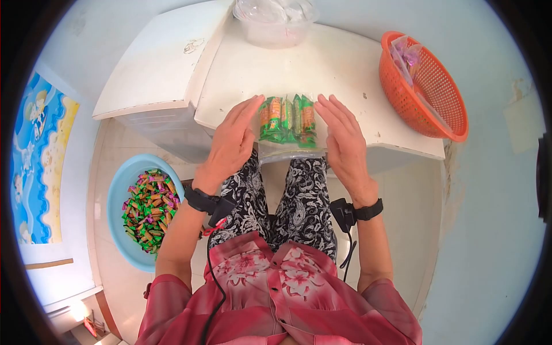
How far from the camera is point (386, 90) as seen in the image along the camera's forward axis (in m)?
0.365

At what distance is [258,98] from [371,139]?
272 mm

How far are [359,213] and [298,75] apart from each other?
34.4cm

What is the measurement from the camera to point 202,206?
0.965 ft

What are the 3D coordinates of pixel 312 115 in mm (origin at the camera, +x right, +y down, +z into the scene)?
(59, -122, 326)

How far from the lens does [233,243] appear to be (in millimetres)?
434

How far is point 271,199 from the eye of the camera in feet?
3.333

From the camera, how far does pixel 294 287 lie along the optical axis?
28.5 cm

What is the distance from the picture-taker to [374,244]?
300mm

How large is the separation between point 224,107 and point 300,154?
0.197 metres

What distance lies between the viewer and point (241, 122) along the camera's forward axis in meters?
0.276

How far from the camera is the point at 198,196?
0.940ft

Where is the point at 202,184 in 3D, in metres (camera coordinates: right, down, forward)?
(-0.140, 0.011, 0.292)

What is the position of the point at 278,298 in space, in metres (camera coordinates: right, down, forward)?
(-0.006, 0.191, 0.235)

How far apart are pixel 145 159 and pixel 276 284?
629 mm

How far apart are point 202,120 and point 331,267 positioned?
504 millimetres

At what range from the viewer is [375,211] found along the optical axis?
289 millimetres
